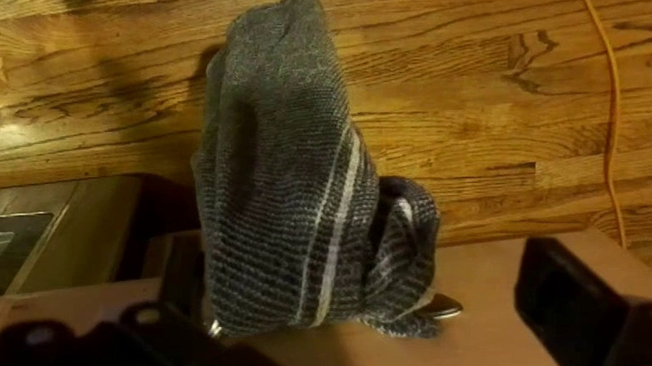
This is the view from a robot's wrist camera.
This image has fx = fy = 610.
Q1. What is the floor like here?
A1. Wooden, with visible grain

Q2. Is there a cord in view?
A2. Yes, a thin cord runs down the right side.

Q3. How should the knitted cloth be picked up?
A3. Pinch a fold of it gently and lift slowly, since something metal seems to be under it.

Q4. When you look at this photo, can you tell me which of the two, the grey striped towel at (289, 186) or the spot at pixel (597, 46), is positioned farther away from the camera that took it? Tell me briefly.
A4. Probably the spot at pixel (597, 46).

Q5. how far is the grey striped towel at (289, 186) from the spot at pixel (597, 46) in real life
No need to be exact. Tell me briefly.
A5. 102 centimeters

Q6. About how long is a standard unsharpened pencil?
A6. About 19 centimetres

